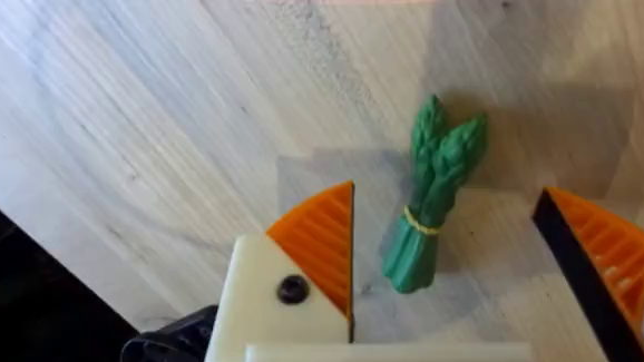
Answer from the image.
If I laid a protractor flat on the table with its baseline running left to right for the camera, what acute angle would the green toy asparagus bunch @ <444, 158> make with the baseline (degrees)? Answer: 79 degrees
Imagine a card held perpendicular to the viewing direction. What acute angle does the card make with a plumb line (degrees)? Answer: 68 degrees
